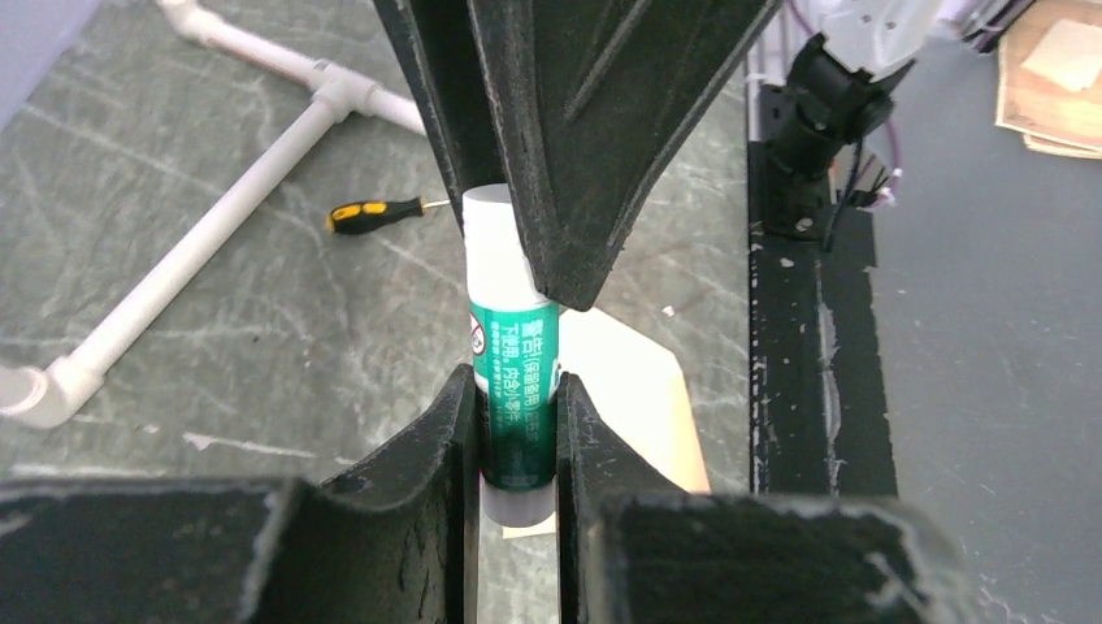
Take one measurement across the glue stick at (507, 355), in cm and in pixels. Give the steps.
Actual size ≈ 1.8 cm
Endpoints: (474, 358), (557, 352)
Size in pixels = √((557 - 474)² + (358 - 352)²) = 83 px
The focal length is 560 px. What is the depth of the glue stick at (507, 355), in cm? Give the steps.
Distance = focal length × actual size / size in pixels = 560 × 1.8 / 83 = 12.1 cm
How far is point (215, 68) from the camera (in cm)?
57.1
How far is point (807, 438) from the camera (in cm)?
45.7
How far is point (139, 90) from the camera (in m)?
0.550
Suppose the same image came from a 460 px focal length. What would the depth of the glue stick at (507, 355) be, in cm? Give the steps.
Distance = focal length × actual size / size in pixels = 460 × 1.8 / 83 = 10.0 cm
